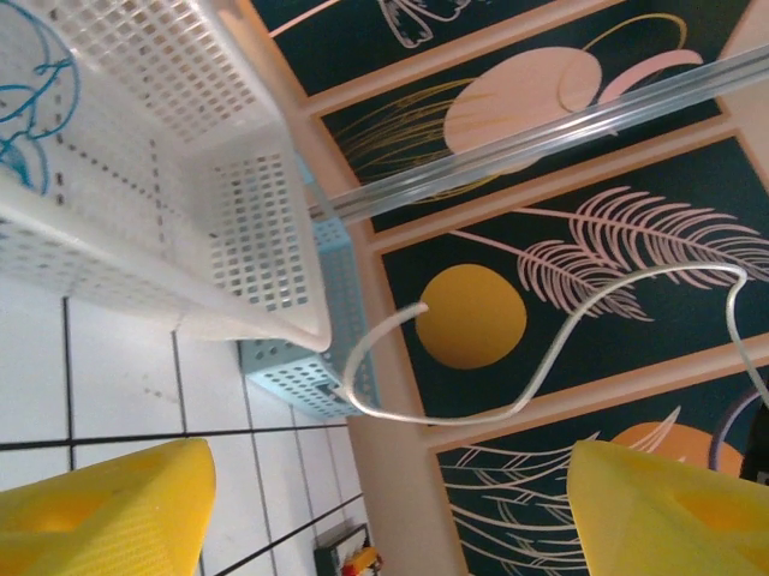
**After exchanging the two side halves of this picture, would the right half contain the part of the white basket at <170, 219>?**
yes

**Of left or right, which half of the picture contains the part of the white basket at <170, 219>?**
left

